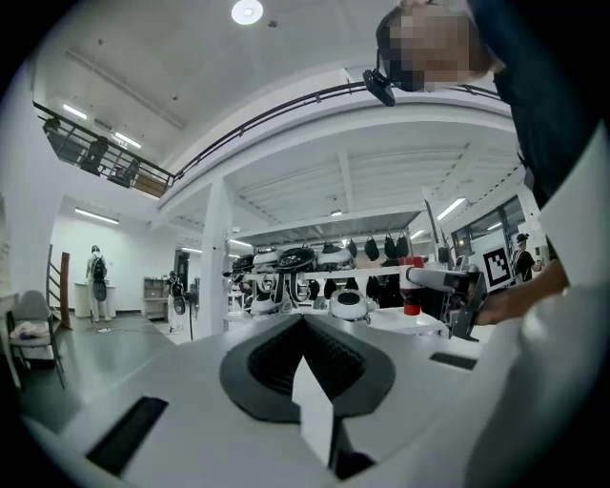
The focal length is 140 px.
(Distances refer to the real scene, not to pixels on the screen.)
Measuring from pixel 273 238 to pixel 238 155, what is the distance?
1177 mm

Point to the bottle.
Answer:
(411, 293)

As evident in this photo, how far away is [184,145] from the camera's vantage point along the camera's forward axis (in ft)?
10.974

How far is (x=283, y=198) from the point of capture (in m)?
2.755

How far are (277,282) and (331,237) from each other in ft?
2.880

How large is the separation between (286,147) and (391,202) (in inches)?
105.63

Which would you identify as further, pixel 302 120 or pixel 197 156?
pixel 197 156

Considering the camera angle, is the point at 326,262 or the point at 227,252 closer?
the point at 326,262

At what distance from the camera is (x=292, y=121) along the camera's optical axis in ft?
4.059

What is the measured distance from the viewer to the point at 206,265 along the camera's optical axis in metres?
1.376

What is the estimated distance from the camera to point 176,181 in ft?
9.385

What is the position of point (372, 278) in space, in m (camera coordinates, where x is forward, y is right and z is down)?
(1.506, 0.773, 0.381)

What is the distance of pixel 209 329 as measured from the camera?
121.3 centimetres

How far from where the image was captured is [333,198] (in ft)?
9.260

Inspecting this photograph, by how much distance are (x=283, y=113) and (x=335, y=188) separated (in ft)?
4.982

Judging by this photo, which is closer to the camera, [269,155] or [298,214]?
[269,155]

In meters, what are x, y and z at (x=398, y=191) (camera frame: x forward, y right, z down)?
(2.433, 1.874, -1.059)

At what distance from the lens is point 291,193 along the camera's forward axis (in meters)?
2.594
